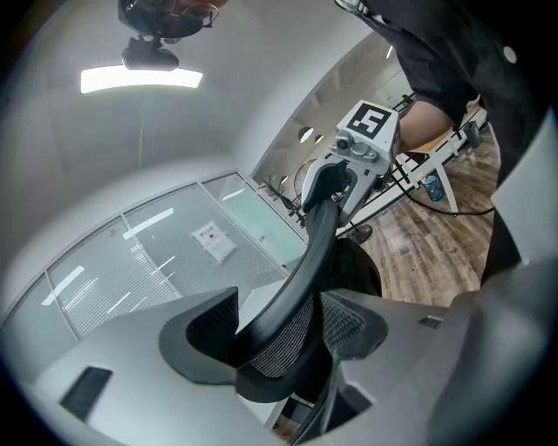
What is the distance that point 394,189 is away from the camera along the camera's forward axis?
170.5cm

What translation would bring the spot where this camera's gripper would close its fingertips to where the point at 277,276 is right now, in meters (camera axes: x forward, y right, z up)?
(1.586, -0.001, -0.682)

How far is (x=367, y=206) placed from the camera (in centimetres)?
209.5

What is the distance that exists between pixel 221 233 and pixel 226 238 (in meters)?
0.075

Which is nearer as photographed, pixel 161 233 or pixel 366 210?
pixel 161 233

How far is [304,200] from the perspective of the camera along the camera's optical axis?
8.54 inches

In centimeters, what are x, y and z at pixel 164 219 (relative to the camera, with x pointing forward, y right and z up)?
(115.1, -120.4, 3.4)

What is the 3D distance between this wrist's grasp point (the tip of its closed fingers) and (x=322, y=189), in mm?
175

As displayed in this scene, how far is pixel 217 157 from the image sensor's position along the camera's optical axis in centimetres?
214.0

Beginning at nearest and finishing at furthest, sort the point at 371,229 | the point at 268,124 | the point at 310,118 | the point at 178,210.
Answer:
the point at 178,210 → the point at 371,229 → the point at 268,124 → the point at 310,118

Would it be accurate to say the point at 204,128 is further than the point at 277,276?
Yes

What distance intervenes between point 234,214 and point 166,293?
127.2 cm

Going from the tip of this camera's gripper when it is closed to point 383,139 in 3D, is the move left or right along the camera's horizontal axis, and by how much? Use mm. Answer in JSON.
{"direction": "right", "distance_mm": 153}

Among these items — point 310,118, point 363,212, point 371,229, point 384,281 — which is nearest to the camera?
point 384,281

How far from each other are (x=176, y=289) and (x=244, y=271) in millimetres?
739

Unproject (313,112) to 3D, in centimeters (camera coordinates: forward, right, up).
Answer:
(339.7, 115.5, 350.2)

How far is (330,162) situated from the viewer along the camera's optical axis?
0.666 ft

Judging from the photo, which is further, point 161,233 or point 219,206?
point 219,206

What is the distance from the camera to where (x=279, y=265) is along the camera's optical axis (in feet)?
5.966

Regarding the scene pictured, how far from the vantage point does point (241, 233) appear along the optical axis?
1.713m

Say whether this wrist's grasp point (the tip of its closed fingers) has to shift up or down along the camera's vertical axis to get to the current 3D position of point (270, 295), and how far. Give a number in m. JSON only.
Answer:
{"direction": "down", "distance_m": 0.519}

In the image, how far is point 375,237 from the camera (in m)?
1.421

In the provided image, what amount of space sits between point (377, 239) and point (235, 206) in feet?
6.516

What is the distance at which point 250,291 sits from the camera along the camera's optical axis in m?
1.357

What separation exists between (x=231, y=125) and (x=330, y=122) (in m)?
3.605

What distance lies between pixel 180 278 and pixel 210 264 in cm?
32.8

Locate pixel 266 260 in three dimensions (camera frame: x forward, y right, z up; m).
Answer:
(1.728, -0.146, -0.523)
